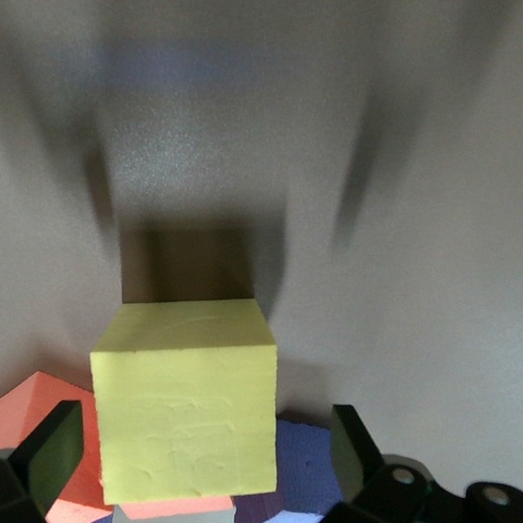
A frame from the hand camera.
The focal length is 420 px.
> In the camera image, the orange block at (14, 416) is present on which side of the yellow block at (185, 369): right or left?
left
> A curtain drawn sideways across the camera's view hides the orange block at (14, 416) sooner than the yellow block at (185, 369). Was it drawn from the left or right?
left
